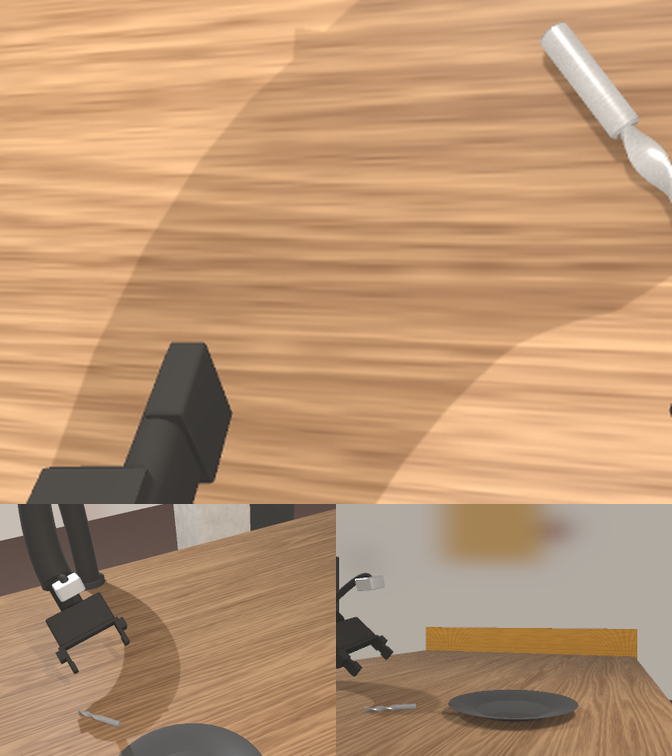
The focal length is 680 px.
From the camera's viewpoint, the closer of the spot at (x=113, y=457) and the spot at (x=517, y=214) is the spot at (x=517, y=214).
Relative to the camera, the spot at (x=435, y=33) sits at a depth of 23.4 cm.
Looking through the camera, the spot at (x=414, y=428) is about 22.6 cm away.
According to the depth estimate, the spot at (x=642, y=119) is 20.7 cm from the camera.
